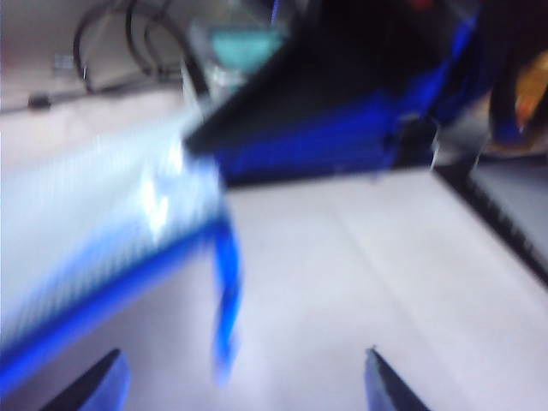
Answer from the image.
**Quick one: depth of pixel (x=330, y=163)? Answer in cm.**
It's roughly 14.6 cm from the lens.

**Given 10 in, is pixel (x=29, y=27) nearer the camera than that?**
No

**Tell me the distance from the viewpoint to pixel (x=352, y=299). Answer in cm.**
It's roughly 34.5 cm from the lens.

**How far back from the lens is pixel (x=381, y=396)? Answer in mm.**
Estimated at 84 mm.

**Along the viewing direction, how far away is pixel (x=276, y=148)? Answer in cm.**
13.2 cm from the camera.

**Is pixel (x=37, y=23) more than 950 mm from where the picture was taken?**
No

